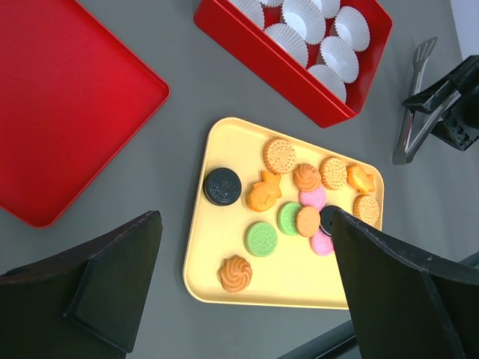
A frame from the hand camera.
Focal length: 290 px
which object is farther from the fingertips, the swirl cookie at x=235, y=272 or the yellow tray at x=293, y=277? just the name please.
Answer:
yellow tray
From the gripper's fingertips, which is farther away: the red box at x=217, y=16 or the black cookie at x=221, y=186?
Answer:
red box
